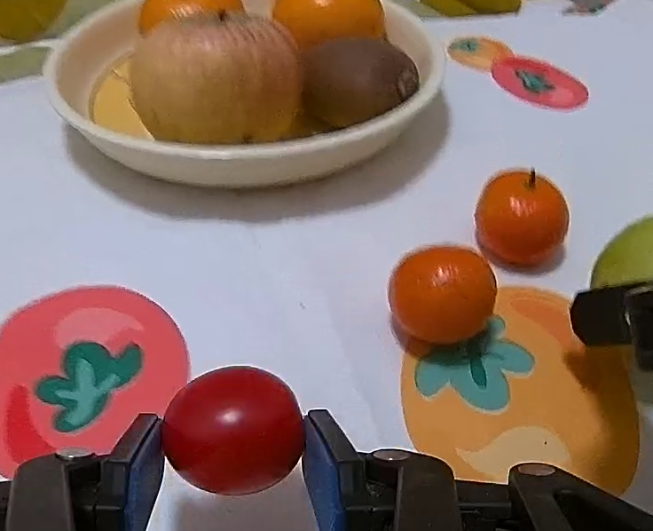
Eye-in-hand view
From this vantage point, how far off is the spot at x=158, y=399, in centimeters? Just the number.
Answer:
20.9
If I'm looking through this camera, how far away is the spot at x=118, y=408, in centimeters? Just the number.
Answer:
20.5
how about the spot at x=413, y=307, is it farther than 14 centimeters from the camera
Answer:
Yes
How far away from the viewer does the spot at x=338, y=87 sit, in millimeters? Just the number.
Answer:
288
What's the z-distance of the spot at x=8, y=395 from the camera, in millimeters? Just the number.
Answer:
204
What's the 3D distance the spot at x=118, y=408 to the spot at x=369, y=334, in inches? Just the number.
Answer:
3.5
